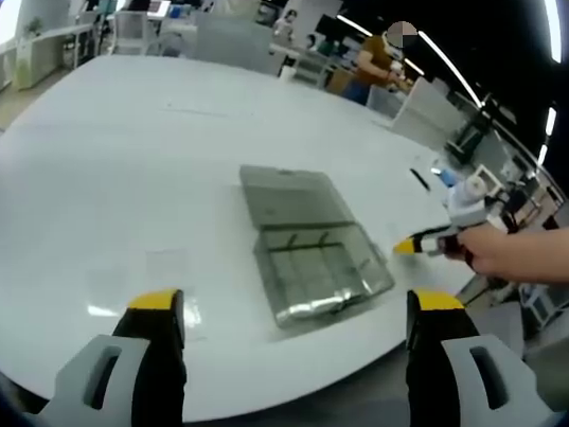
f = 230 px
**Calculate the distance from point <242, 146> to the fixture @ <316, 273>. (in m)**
0.296 m

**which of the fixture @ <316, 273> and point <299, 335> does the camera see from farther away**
the fixture @ <316, 273>

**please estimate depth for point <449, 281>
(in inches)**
15.4 in

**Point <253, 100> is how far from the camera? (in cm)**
65.9 cm

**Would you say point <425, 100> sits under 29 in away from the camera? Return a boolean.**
false

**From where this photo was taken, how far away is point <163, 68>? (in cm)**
65.1 cm

